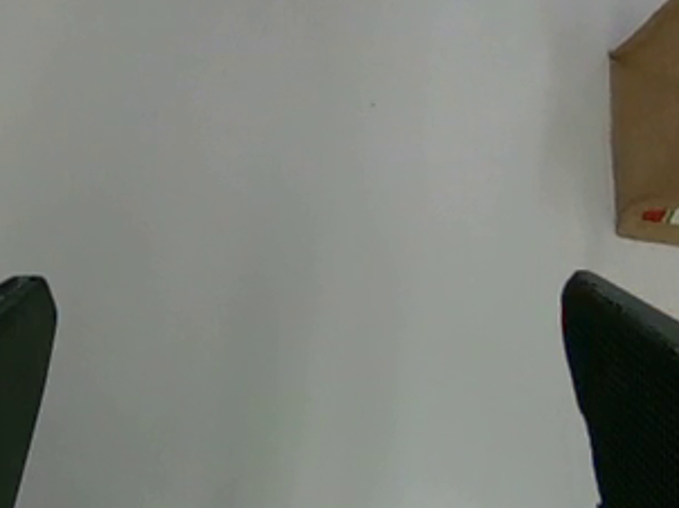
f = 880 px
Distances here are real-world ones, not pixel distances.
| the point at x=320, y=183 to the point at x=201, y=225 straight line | 0.078 metres |
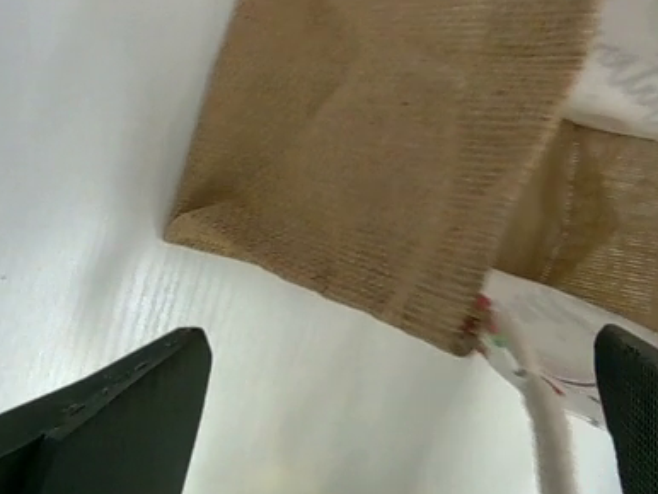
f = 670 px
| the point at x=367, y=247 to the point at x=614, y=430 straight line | 0.075 metres |
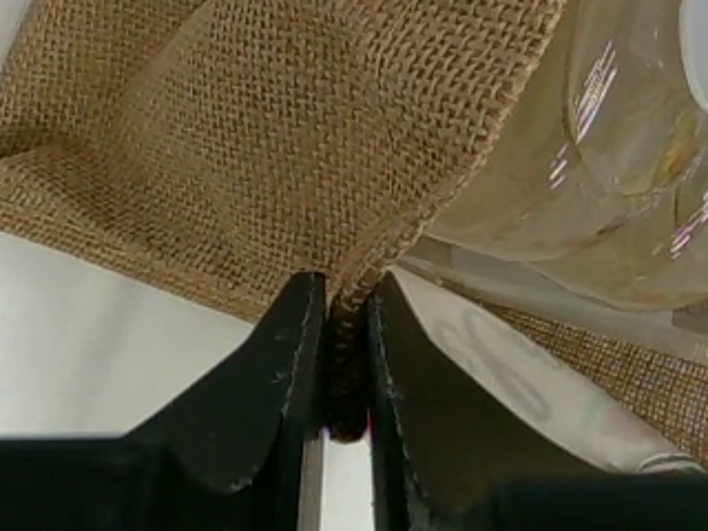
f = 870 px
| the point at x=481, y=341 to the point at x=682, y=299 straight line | 0.077 metres |
